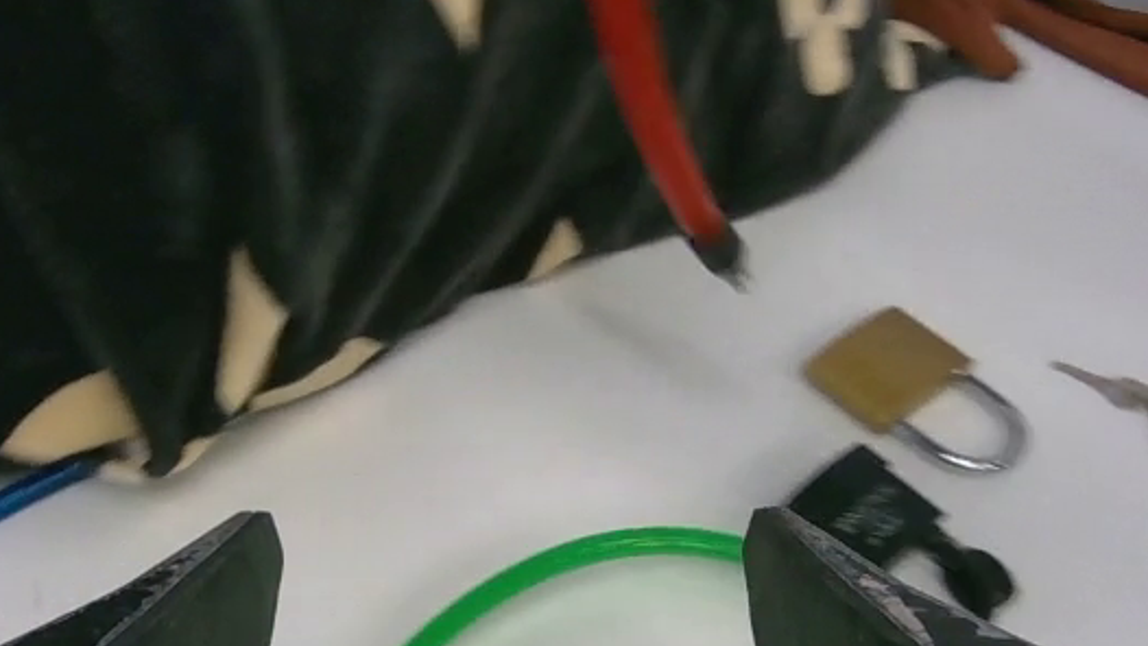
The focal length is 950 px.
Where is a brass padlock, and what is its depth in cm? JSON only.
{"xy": [887, 365], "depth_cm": 45.9}
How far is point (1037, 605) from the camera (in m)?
0.39
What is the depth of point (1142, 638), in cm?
37.6
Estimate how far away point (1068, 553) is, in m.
0.40
